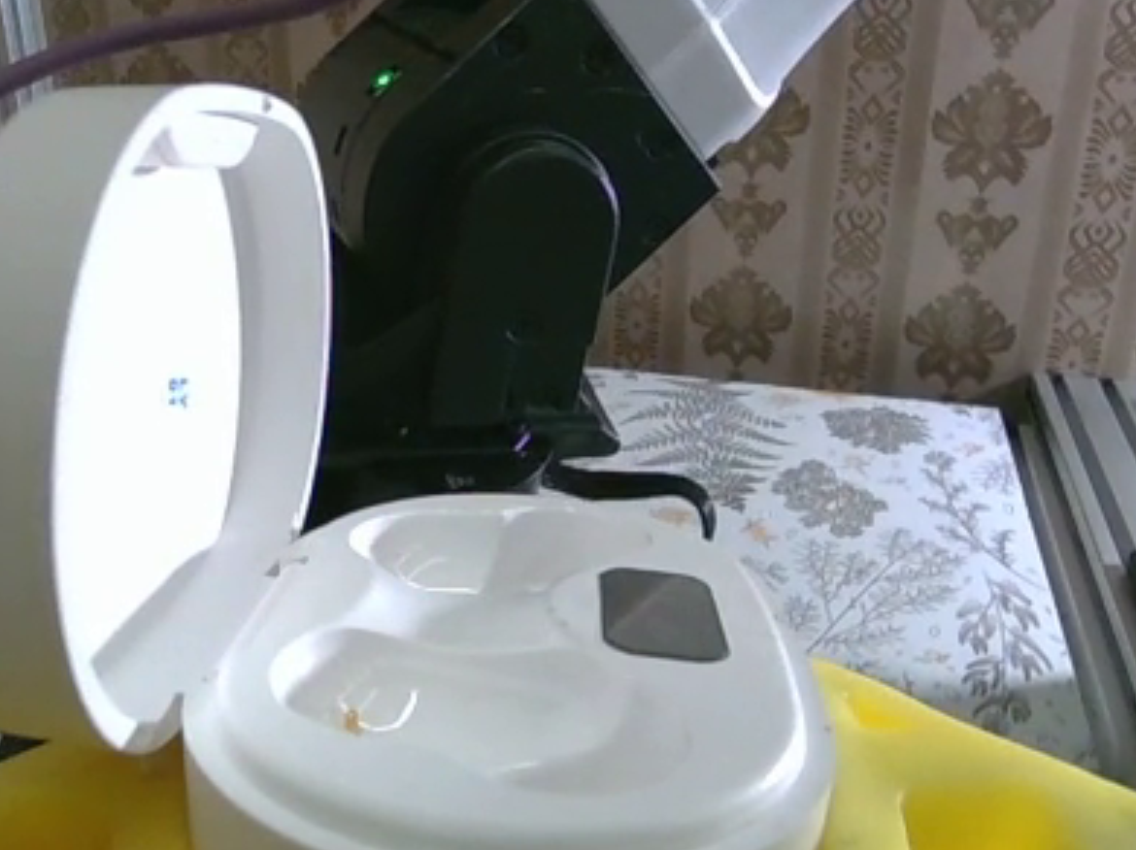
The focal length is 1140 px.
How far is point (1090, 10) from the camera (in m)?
0.646
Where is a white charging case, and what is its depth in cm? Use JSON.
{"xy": [508, 758], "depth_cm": 6.0}
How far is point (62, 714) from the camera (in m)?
0.061
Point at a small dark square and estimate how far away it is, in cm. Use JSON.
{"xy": [656, 612], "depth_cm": 7.8}
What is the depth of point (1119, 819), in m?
0.065
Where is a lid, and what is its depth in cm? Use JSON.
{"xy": [56, 589], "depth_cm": 5.6}
